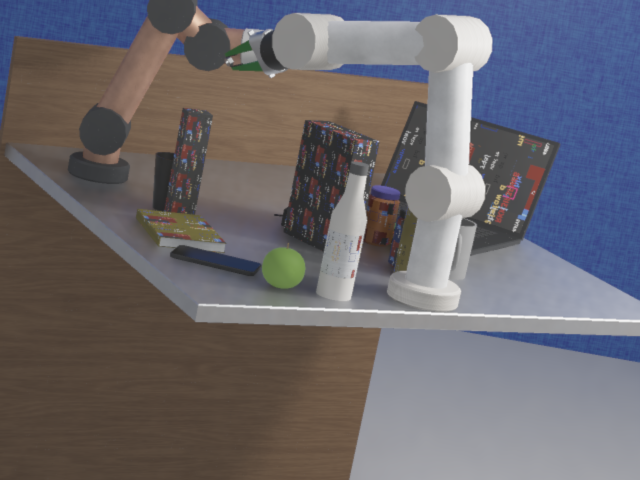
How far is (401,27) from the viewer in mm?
2914

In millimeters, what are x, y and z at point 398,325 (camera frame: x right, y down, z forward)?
(132, 144, 2913)

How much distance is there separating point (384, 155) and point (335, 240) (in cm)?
114.9

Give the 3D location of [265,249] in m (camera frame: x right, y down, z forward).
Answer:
(-0.099, 0.017, 3.134)

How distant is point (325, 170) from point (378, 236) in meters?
0.199

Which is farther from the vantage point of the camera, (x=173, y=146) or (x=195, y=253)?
(x=173, y=146)

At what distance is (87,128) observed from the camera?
132.33 inches

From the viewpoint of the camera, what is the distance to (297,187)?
3.251 m

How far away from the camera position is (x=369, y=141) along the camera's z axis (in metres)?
3.151

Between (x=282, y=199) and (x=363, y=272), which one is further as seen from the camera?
(x=282, y=199)

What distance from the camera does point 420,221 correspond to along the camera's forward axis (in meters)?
2.952

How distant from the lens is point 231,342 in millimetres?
3967

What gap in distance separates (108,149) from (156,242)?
412 mm

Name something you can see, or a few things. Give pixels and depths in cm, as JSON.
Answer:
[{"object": "box", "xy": [324, 177], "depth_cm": 319.3}, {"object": "jar", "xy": [381, 215], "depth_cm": 330.1}]

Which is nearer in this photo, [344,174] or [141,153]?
[344,174]

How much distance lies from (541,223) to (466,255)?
2.715 meters

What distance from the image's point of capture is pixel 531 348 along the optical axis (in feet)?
19.373

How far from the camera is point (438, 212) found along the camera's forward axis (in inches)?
114.34
